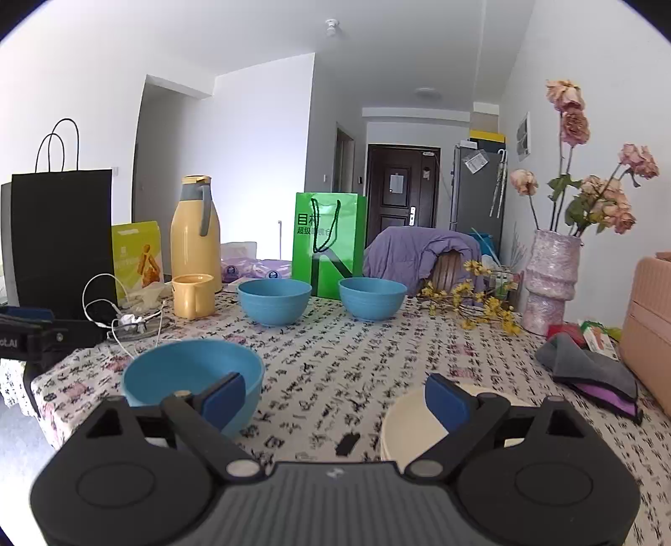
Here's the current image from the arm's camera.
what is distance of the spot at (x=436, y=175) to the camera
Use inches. 174.7
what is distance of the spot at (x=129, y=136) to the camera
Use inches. 84.5
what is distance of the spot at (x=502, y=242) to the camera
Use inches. 107.4
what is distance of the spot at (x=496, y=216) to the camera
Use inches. 109.4
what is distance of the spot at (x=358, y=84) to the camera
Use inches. 127.5
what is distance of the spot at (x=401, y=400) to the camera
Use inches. 11.4
